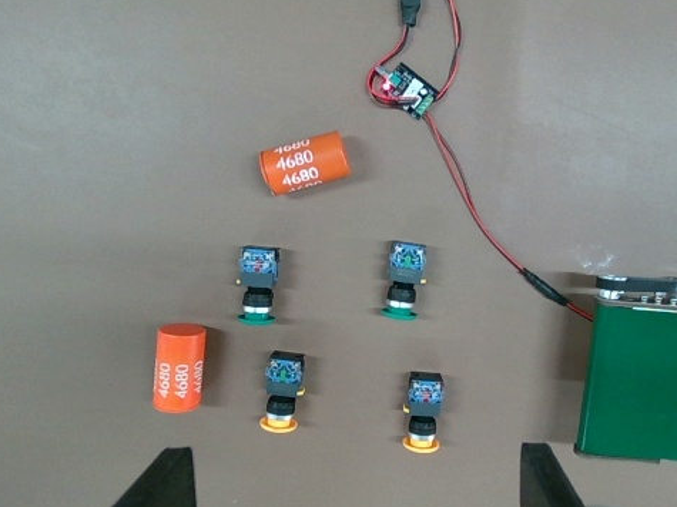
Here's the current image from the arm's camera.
Q: Camera view: the orange cylinder @ (x=301, y=164) left or right of the gripper? Tell me briefly.
A: Left, that's it.
Q: What depth would a depth sensor at the camera report for the orange cylinder @ (x=301, y=164)? Measure in centimeters. Tell me briefly.
A: Close to 52.3 cm.
